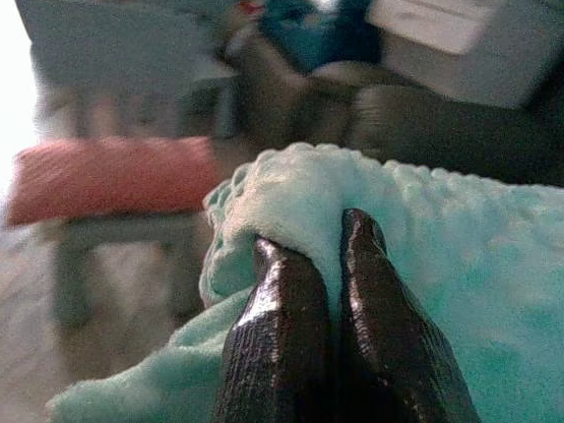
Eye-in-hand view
What's the camera-distance offset of point (547, 23) beyond point (257, 255)? Point (547, 23) is farther by 81.3 cm.
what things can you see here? there's a teal fluffy cloth held by two dark gripper fingers, a grey stool with a pinkish-red top, a dark sofa or armchair, and some blurry pale boxy shapes behind.
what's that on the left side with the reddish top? a grey stool or small bench with a pinkish-red cushion or cover
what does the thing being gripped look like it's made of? it looks like soft, fluffy fabric, like plush or fleece.
how far point (81, 9) from point (45, 391) It comes to 76.8 cm.
The fabric near (299, 208) closer than point (350, 101)? yes
